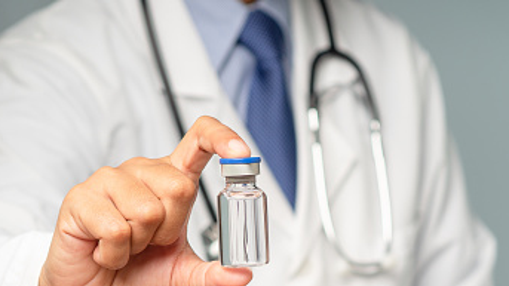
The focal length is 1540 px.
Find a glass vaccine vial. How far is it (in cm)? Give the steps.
Location: (242, 215)
Opposite edges: (239, 159), (245, 265)
Apparent size = sqrt((245 - 239)^2 + (265 - 159)^2) = 106 px
Physical size: about 6.9 cm
Distance from the camera = focal length * physical size / apparent size = 1540 * 6.9 / 106 = 100.2 cm
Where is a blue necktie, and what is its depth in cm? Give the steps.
Location: (270, 100)
Opposite edges: (257, 11), (293, 206)
Apparent size = sqrt((293 - 257)^2 + (206 - 11)^2) = 198 px
Physical size: about 19.9 cm
Distance from the camera = focal length * physical size / apparent size = 1540 * 19.9 / 198 = 154.8 cm
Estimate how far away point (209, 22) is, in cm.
155.2
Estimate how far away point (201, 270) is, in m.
1.04
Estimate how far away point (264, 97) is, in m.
1.54
